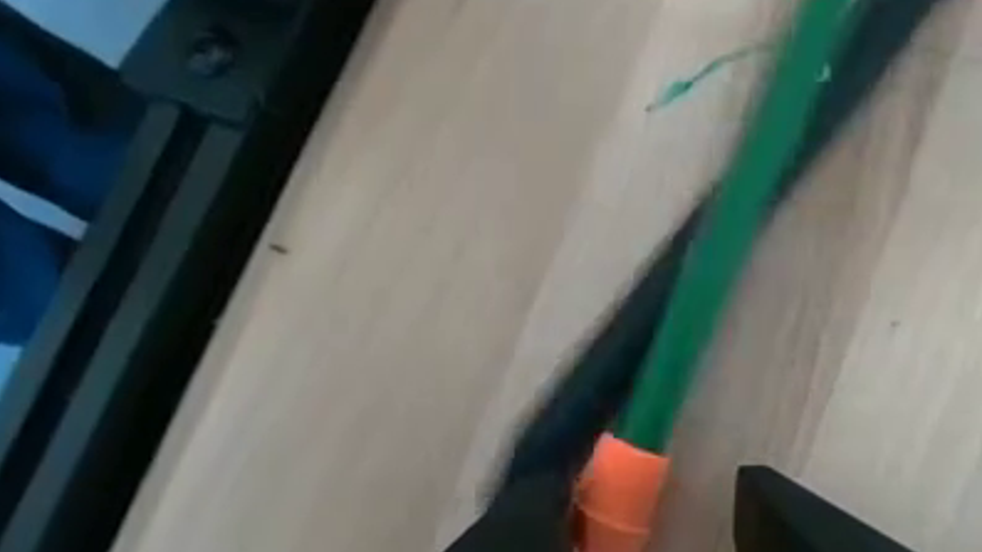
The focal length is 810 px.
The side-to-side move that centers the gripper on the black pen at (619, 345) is 0.007 m left.
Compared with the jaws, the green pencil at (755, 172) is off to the right.
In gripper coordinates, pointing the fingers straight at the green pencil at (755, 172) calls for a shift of 0.013 m right and 0.041 m up.
